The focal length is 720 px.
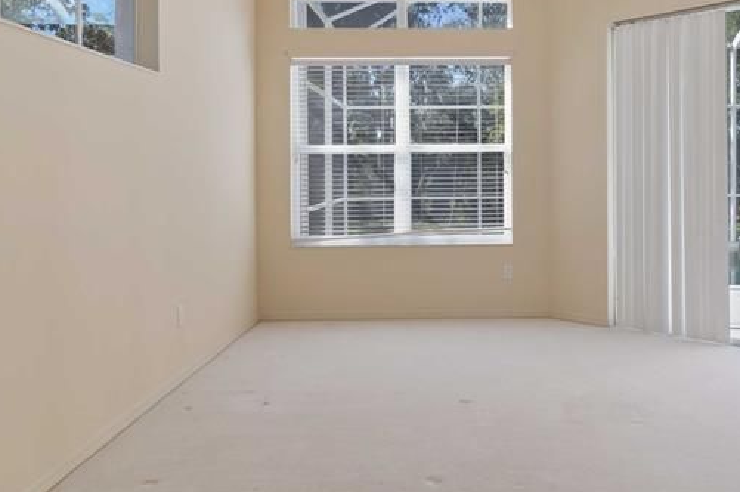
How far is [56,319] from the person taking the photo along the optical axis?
3.06m

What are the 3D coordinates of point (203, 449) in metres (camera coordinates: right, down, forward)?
(-0.69, 0.86, 3.31)

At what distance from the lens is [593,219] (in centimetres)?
543

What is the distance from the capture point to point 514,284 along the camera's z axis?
5.85 metres

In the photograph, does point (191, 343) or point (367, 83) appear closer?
point (191, 343)

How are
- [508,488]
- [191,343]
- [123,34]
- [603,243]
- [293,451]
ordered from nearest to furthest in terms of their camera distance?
[508,488] < [293,451] < [123,34] < [191,343] < [603,243]

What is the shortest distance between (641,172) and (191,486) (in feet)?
12.2

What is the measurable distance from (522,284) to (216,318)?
2401 millimetres

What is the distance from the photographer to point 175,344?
14.1 ft

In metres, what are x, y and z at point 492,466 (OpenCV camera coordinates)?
(0.51, 0.88, 2.96)

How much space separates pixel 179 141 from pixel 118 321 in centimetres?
117

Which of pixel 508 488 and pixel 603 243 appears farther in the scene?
pixel 603 243

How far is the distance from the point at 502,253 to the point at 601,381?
6.36 feet

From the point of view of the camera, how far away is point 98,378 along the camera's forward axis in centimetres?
342

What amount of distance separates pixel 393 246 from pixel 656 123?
2.27 meters

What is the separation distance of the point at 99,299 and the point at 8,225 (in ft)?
2.49

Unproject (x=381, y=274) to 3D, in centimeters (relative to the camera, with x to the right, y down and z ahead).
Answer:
(12, 21, 594)

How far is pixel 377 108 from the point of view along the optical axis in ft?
19.3

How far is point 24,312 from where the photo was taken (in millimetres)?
2838

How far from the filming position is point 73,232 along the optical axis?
3.14 metres

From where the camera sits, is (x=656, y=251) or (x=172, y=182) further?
(x=656, y=251)

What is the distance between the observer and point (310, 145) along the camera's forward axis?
596 cm

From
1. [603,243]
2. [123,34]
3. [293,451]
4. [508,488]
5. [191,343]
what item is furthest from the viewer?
[603,243]
